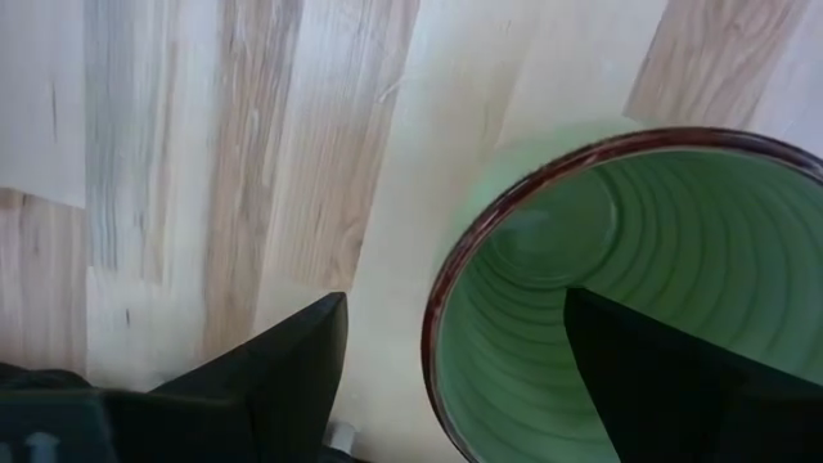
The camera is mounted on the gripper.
Need to know: does aligning with the green mug seen at [598, 224] require a leftward move of the jaws? Yes or no?
=> No
What forward distance along the gripper's pointing direction separates the fingertips from the green mug seen at [598, 224], in mm?
=> Close to 63 millimetres.
